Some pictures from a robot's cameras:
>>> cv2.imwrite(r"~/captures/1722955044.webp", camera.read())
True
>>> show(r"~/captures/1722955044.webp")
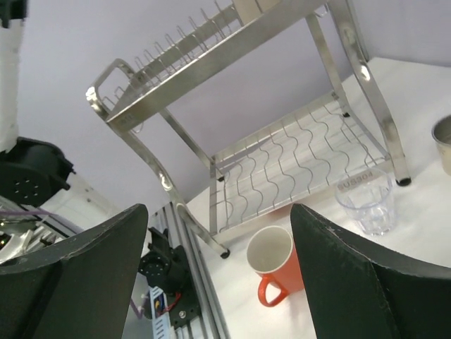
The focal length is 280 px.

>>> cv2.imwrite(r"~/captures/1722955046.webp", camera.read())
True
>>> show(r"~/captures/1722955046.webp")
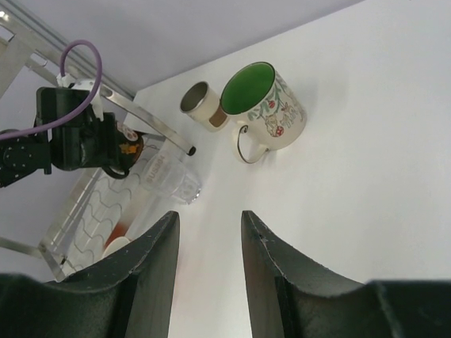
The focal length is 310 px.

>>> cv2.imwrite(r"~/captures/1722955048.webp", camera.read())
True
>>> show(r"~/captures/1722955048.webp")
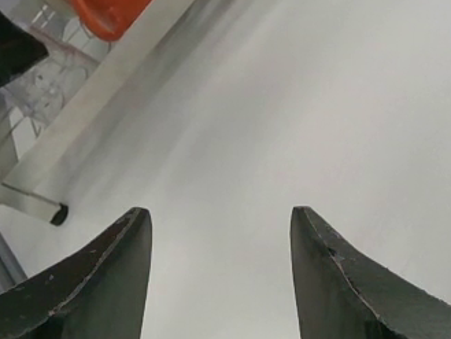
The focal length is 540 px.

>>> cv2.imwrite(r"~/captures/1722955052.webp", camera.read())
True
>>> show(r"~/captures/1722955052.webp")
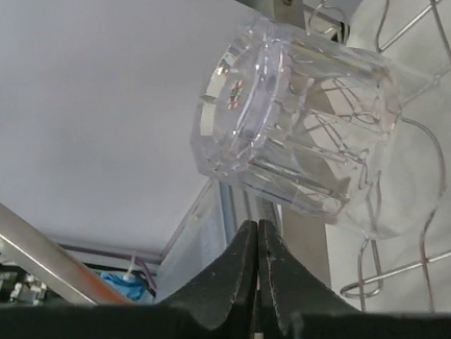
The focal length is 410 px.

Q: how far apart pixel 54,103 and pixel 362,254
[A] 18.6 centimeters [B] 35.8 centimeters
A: [B]
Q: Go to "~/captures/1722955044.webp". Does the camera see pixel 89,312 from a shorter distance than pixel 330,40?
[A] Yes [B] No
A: [A]
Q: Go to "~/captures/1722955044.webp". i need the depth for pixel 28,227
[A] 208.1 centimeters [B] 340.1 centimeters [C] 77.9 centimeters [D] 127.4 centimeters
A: [D]
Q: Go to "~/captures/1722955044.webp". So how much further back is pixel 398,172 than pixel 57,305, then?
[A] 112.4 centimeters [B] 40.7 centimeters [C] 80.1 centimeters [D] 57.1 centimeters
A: [B]
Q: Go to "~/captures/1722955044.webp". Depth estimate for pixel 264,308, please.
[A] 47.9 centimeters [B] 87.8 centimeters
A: [A]
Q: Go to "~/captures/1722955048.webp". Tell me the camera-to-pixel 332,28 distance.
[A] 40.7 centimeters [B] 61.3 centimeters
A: [A]
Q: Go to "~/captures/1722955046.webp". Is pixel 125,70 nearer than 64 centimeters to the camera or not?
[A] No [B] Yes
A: [A]
